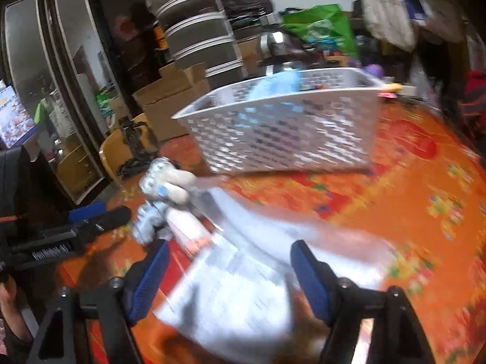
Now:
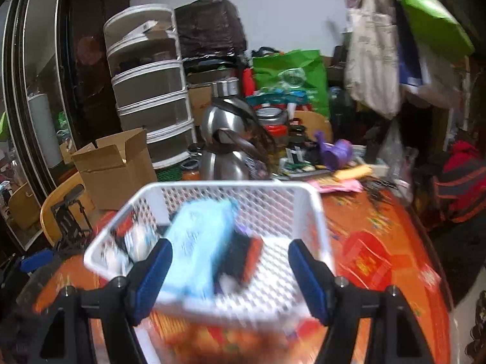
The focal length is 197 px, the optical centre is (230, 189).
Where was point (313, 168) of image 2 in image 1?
hidden
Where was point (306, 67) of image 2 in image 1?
[330, 18]
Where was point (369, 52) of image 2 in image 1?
out of view
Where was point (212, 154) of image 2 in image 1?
[268, 66]
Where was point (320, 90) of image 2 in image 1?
[347, 38]
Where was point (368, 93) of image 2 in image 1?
[386, 31]
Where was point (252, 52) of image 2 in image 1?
[279, 13]
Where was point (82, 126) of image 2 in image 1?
[130, 89]
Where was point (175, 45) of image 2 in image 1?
[216, 3]
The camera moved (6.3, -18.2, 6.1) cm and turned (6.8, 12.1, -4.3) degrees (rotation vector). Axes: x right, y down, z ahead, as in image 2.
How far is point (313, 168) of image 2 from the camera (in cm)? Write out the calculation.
Same point in image 1: hidden, so can't triangulate
Depth ≈ 51.3 cm
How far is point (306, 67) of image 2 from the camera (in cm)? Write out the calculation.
Same point in image 1: (330, 18)
Lens distortion: too large to triangulate
Depth ≈ 77.8 cm
